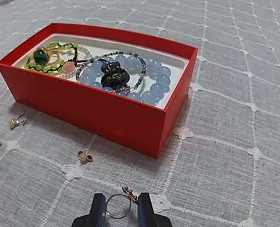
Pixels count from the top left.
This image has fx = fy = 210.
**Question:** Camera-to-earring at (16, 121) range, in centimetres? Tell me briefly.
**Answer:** I'd estimate 19.0 cm.

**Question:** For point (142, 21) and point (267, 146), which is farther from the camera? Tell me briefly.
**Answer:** The more distant is point (142, 21).

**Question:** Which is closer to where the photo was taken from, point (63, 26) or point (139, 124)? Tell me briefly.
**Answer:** Point (139, 124).

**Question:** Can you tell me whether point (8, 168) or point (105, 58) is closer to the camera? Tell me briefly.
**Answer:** Pretty sure it's point (8, 168).

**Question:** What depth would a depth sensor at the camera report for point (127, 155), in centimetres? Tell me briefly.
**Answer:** About 16.8 cm from the camera.

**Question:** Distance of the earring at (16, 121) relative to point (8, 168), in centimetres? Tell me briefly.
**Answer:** About 5.9 cm, straight-line.

